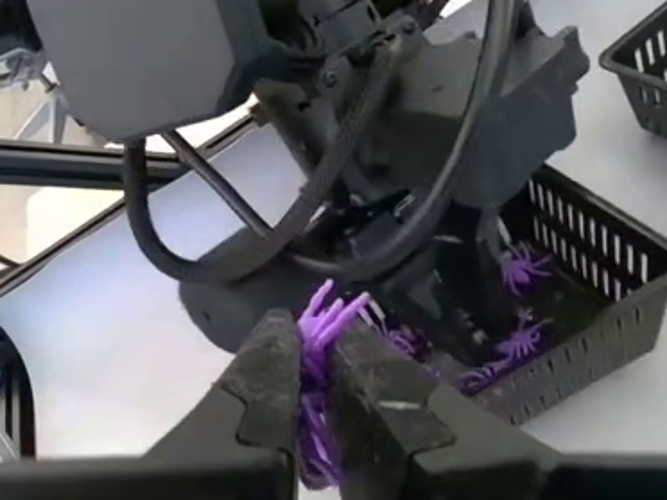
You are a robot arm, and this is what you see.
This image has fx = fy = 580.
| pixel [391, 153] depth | 0.203m. |
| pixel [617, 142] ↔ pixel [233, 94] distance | 0.256m. |
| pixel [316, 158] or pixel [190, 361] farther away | Pixel [190, 361]. |
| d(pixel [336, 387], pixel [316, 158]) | 0.144m. |
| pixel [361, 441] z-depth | 0.079m. |
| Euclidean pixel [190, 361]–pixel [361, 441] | 0.289m. |
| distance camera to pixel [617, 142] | 0.334m. |
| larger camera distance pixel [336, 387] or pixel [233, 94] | Pixel [233, 94]. |
